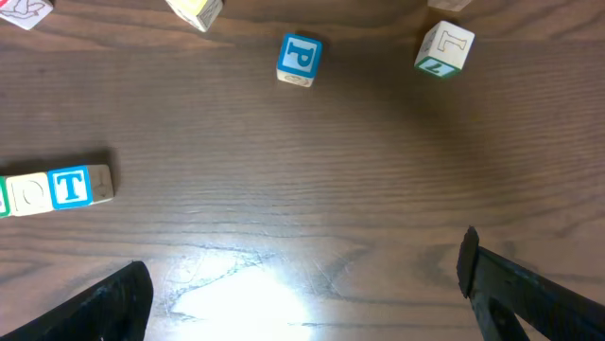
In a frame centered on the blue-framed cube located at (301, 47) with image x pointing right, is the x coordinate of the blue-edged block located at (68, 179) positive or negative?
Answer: negative
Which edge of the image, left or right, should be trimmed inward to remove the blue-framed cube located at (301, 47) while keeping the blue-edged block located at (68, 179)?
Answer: right
